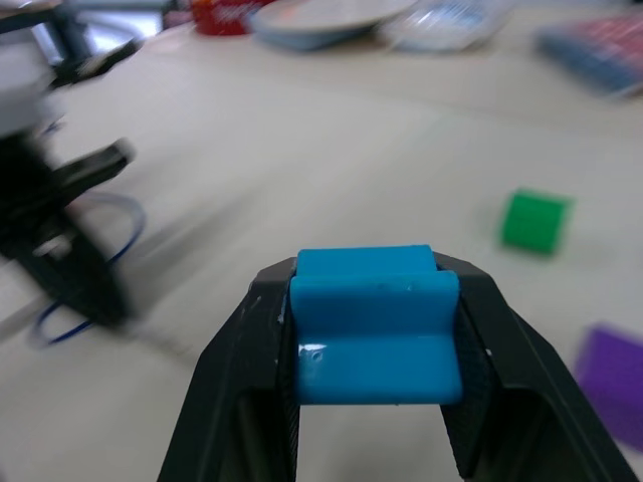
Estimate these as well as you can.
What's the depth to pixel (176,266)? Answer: ~24.5 cm.
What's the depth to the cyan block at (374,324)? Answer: ~7.2 cm.
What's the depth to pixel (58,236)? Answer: ~19.6 cm.
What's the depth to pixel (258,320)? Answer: ~6.6 cm.
